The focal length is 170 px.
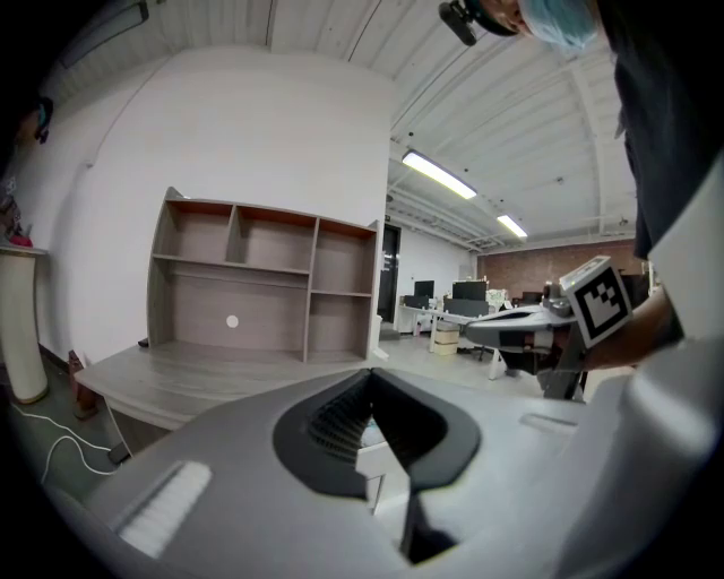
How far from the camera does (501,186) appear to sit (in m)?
2.065

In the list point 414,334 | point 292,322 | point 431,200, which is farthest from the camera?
point 414,334

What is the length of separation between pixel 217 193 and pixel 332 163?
550 millimetres

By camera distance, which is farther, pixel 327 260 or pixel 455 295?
pixel 455 295

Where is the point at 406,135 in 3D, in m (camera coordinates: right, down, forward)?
(0.502, -1.808, 1.591)

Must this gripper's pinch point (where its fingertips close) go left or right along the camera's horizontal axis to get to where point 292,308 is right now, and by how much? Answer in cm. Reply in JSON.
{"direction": "left", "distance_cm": 30.8}

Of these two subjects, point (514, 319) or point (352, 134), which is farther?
point (352, 134)

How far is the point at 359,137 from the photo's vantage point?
0.792 meters

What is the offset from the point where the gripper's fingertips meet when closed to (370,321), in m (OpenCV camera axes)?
(0.018, 0.086, 0.576)

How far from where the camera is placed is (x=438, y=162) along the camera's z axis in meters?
1.959

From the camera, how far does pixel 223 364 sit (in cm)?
43.5

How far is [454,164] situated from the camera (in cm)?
192.7

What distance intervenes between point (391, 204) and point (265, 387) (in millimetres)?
3573

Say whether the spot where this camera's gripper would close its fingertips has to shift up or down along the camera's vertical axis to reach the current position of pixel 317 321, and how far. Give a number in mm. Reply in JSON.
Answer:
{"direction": "down", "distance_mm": 95}

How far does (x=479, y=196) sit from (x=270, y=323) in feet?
11.703

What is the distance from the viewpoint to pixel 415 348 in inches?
119.44

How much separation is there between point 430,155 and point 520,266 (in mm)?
4123

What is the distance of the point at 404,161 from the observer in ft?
5.141

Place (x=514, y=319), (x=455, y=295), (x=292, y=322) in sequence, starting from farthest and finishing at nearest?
(x=455, y=295) > (x=292, y=322) > (x=514, y=319)

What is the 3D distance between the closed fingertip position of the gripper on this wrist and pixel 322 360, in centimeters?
58.8

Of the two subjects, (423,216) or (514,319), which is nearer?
(514,319)

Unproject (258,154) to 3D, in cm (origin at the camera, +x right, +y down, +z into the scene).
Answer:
(-49.1, -62.1, 59.8)

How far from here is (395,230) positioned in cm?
378.5

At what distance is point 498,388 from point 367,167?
2.476 metres

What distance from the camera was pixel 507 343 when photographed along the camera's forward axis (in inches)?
5.87

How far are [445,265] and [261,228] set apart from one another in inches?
182.65

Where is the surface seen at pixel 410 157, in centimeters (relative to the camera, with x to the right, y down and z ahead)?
(47.9, -136.0, 150.1)
